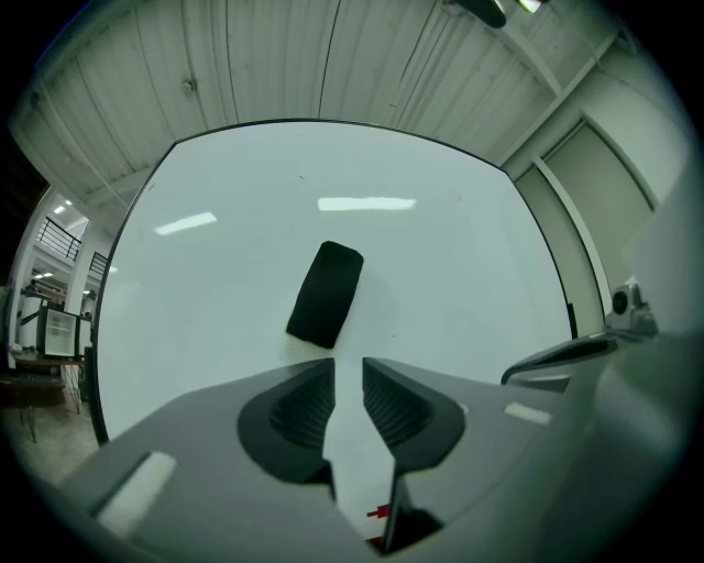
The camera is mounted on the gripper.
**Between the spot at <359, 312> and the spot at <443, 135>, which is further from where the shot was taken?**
spot at <443, 135>

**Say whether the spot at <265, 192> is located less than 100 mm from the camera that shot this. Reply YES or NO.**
NO

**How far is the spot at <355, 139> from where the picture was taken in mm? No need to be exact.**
295

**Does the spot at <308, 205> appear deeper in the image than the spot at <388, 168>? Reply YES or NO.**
NO

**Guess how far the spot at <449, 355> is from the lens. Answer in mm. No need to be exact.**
188

